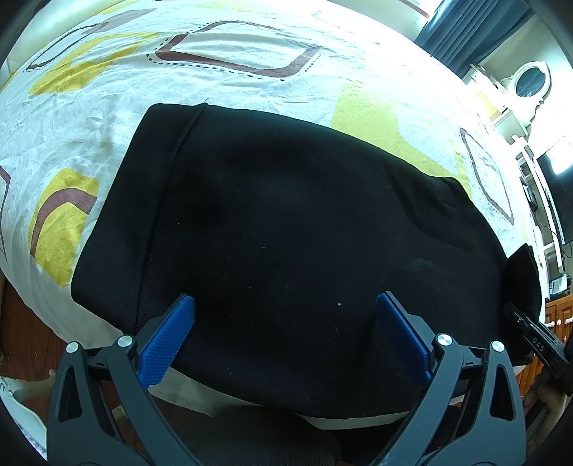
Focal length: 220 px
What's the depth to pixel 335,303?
11.8 cm
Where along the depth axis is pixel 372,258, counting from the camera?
13.3 cm
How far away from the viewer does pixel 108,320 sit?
8.1 cm
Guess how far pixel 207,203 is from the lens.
11.8 cm
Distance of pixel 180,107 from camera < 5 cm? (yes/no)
no
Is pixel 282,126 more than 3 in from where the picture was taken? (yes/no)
yes
